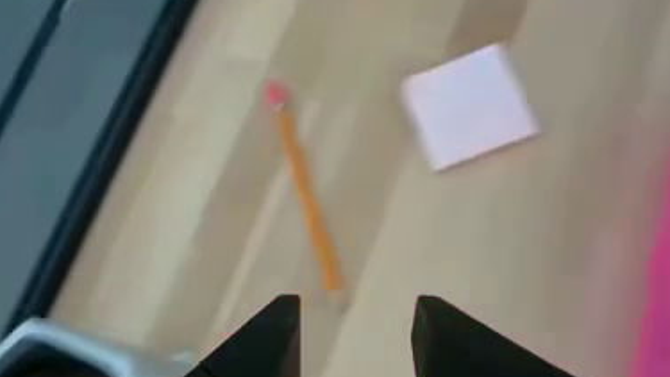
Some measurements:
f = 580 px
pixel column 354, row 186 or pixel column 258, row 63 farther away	pixel column 258, row 63
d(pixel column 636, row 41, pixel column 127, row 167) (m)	0.409
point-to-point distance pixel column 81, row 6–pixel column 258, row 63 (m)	1.639
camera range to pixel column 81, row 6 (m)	1.874
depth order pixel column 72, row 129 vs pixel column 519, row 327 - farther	pixel column 72, row 129
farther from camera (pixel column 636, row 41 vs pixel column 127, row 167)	pixel column 127, row 167
